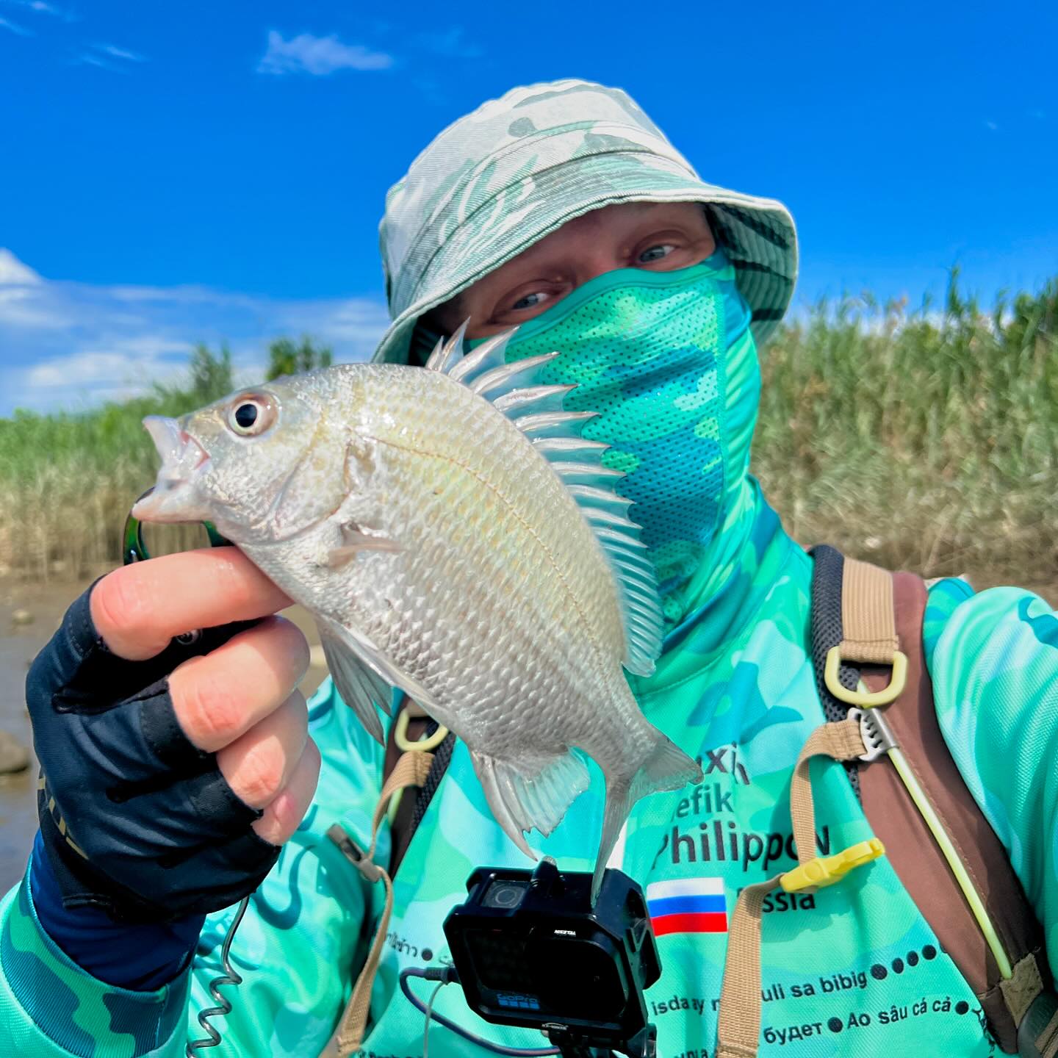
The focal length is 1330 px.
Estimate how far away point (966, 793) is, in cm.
55.5
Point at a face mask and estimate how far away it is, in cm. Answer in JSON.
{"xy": [658, 397], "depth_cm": 64.1}
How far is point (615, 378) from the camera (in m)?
0.64
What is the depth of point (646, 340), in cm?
64.6
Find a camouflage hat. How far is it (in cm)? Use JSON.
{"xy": [552, 189], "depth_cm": 65.4}
